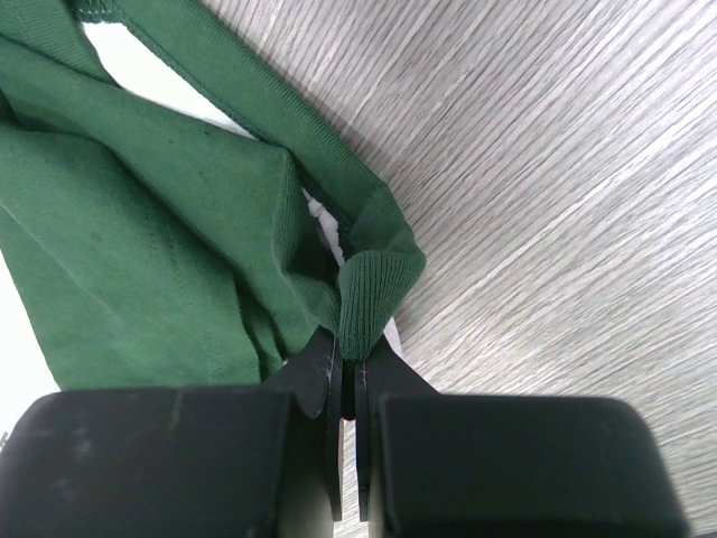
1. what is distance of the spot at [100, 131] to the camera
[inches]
~6.4 inches
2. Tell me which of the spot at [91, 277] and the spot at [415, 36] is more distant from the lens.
the spot at [91, 277]
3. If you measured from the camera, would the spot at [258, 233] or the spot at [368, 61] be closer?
the spot at [368, 61]
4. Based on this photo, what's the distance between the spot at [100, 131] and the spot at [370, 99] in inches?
~4.1 inches
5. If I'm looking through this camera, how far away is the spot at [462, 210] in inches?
~5.7 inches
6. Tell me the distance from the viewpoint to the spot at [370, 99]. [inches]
~5.3 inches
